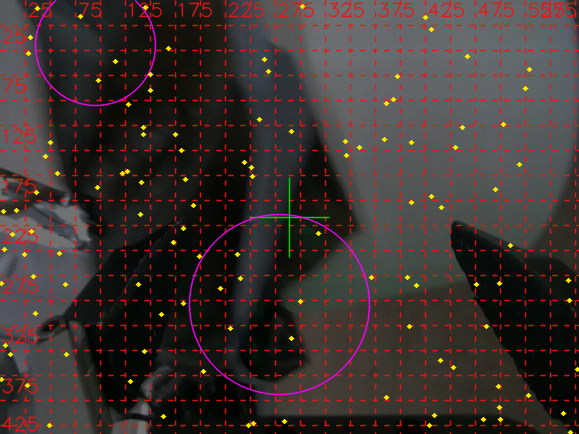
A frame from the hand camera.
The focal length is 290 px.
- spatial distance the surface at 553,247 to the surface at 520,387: 140mm
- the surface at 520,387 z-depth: 356mm
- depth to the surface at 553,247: 368mm
